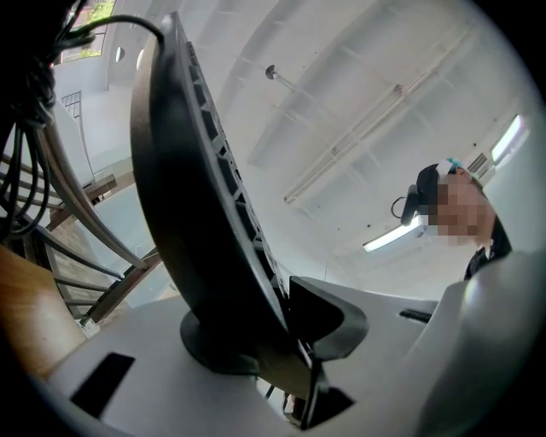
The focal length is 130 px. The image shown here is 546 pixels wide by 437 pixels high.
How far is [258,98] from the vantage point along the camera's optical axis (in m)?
1.985

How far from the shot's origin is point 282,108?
1.981 metres

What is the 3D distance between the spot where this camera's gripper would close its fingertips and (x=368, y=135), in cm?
255.2

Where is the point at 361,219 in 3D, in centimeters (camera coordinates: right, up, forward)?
(180.2, -9.3, 238.1)

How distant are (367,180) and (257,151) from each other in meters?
2.267

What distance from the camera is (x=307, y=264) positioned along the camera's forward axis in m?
2.243

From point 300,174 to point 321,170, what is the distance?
0.442 meters

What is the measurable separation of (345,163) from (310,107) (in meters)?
1.172

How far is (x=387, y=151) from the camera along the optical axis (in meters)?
1.618

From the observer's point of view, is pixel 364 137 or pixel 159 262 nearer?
pixel 159 262

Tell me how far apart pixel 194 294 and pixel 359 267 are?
3633 millimetres

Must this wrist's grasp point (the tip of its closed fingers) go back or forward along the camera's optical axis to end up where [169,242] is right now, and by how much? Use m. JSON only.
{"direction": "back", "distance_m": 0.051}

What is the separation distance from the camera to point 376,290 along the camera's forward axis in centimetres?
246.7

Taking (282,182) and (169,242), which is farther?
(282,182)

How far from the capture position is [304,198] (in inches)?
109.49

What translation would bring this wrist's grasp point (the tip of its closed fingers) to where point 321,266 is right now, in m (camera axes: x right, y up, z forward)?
(0.934, -0.972, 2.287)

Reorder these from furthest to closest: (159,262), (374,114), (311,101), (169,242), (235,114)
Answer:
(235,114) > (311,101) > (374,114) > (159,262) > (169,242)

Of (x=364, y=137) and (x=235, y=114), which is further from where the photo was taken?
(x=235, y=114)

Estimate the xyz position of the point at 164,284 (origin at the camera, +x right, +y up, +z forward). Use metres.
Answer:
(-2.296, -1.457, 2.043)

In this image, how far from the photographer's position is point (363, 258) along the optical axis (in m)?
2.592

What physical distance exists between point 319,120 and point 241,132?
161.7 centimetres

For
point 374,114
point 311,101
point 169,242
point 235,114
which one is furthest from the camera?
point 235,114

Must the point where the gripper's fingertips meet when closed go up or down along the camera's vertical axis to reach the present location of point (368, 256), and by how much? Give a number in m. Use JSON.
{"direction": "down", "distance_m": 0.895}

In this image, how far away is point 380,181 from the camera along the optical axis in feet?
6.223

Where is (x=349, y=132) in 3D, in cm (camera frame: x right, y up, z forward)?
(126.1, 138.3, 177.3)

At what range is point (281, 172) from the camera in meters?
2.738

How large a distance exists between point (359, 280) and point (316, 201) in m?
2.283
